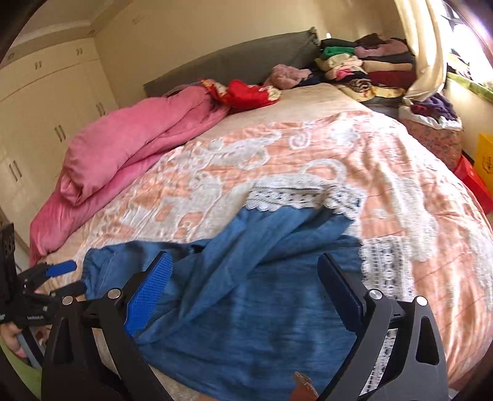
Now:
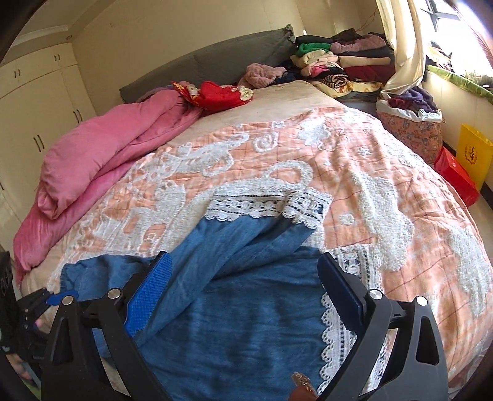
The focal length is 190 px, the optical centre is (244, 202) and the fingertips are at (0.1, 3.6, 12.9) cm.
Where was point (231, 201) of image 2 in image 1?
[271, 193]
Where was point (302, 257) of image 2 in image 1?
[342, 245]
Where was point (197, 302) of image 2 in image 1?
[240, 287]
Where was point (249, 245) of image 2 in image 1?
[294, 232]
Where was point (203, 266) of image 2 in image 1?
[250, 251]
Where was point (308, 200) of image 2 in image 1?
[346, 194]
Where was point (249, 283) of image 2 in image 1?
[294, 268]
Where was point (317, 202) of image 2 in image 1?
[355, 196]
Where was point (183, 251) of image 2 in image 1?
[227, 237]
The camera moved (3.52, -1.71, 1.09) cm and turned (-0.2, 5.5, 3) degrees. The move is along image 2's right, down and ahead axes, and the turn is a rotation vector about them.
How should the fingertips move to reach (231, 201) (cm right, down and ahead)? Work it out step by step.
Match in image 1: (271, 193)
Lens distortion: small
Corrected for the turn = (271, 193) rotated by (0.2, -5.5, -3) degrees = (252, 192)
Disparity in x = 252 - 231 = 21 px
Pixels from centre = 252 - 244 = 8 px
Depth = (focal length * move right - pixels from centre * move ahead) / disparity = (190 * 3.52 - 8 * 1.09) / 21 = (668.8 - 8.72) / 21 = 660.08 / 21 = 31.4 cm
Right of the camera = (x - centre x) * depth / focal length = (231 - 244) * 31.4 / 190 = -2.1 cm
Down from the camera = (y - centre y) * depth / focal length = (201 - 202) * 31.4 / 190 = -0.2 cm
Offset = (right, down, depth) - fingertips = (-2.1, -0.2, 31.4) - (0.1, 3.6, 12.9) = (-2.2, -3.8, 18.5) cm
Between the fingers? no
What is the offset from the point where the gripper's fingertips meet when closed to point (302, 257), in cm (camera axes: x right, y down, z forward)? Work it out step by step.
Match in image 1: (342, 245)
Lens distortion: too large to triangulate
Depth ~ 19.7 cm
Right of the camera ~ 6.4 cm
Down from the camera ~ 6.1 cm
Offset = (right, down, depth) - fingertips = (6.4, 6.1, 19.7) - (0.1, 3.6, 12.9) = (6.3, 2.5, 6.8) cm
Between the fingers? no
